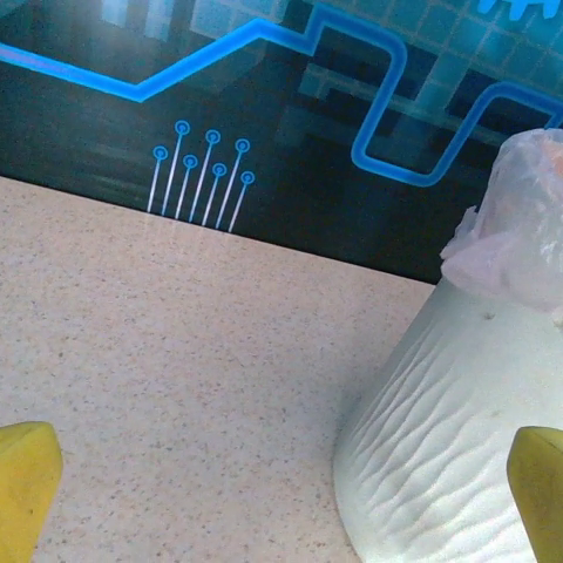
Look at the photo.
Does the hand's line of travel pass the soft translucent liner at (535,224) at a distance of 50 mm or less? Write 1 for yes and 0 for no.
0
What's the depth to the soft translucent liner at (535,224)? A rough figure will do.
approx. 199 mm
